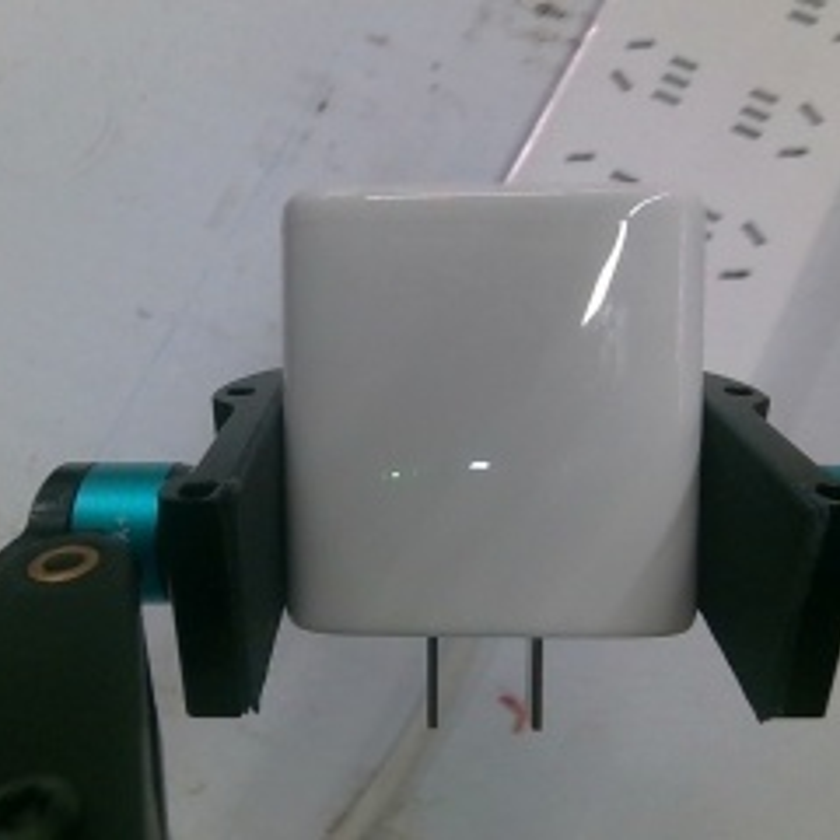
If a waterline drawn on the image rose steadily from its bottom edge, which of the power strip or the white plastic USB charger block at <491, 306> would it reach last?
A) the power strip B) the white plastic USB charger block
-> A) the power strip
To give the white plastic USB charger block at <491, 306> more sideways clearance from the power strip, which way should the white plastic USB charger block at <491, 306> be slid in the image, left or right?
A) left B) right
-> A) left
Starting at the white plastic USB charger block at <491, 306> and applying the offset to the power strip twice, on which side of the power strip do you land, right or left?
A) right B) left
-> A) right
